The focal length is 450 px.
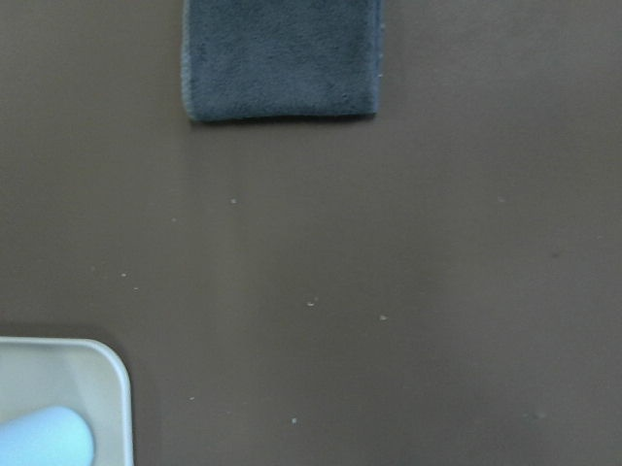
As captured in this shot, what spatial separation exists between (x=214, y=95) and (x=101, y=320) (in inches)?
7.04

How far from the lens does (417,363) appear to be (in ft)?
0.91

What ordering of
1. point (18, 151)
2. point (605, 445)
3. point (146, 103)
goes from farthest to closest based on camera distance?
point (18, 151) → point (146, 103) → point (605, 445)

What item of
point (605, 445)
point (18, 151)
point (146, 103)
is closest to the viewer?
point (605, 445)

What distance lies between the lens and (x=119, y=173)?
315mm

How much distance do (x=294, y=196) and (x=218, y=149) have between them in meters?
0.06

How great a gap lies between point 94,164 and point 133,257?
0.237 feet

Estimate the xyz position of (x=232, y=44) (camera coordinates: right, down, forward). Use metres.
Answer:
(-0.051, -0.119, 0.286)

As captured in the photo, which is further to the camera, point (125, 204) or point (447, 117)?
point (125, 204)

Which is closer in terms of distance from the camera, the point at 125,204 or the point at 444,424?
the point at 444,424

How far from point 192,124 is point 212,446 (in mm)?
220

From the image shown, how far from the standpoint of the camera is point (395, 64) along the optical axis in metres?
0.27

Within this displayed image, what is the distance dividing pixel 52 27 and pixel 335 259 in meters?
0.26

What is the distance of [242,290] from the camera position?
300 millimetres

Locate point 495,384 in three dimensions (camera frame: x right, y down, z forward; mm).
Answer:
(109, 92, 269)

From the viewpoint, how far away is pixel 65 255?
32.7 centimetres

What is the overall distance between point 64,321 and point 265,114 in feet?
0.69

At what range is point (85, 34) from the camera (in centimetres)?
31.7

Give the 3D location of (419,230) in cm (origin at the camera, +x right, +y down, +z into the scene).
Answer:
(6.5, -0.1, 27.4)

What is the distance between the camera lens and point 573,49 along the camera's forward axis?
0.829ft

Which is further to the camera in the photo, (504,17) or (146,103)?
(146,103)

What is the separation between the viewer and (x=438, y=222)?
0.892 ft

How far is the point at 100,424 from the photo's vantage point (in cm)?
32.5
